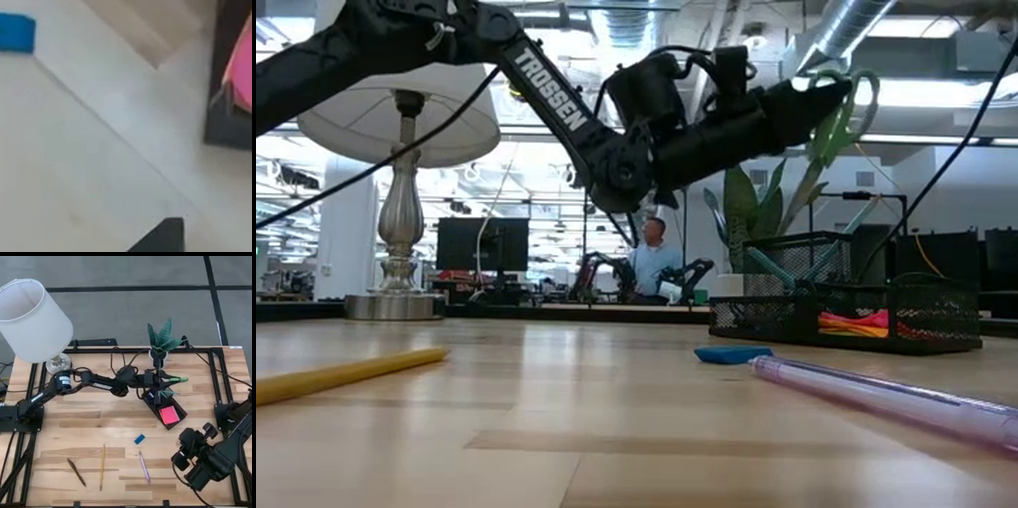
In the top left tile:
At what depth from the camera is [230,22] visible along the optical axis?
0.987 feet

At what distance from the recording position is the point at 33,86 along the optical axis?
0.295 m

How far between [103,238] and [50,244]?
0.028 metres

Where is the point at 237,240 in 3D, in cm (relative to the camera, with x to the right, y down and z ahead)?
(6.2, 6.3, 27.5)

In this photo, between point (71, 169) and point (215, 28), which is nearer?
point (71, 169)

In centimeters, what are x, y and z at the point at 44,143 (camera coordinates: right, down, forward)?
(-4.3, 1.0, 28.6)

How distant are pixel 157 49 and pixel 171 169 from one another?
0.073 metres

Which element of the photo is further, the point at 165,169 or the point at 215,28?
the point at 215,28

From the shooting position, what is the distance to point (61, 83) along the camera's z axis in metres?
0.296

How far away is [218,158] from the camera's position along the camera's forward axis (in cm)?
28.8

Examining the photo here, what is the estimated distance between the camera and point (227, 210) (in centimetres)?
27.9

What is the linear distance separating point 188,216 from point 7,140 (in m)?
0.107

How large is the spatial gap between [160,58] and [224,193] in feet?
0.287

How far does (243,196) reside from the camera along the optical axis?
0.282 m

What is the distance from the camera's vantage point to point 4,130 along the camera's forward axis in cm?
28.7

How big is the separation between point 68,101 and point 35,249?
0.083 m

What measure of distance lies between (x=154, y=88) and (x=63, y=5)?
73 millimetres

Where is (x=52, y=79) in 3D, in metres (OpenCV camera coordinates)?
(-0.040, -0.026, 0.297)

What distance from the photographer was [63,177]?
28.1 centimetres

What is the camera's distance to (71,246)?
0.271 metres
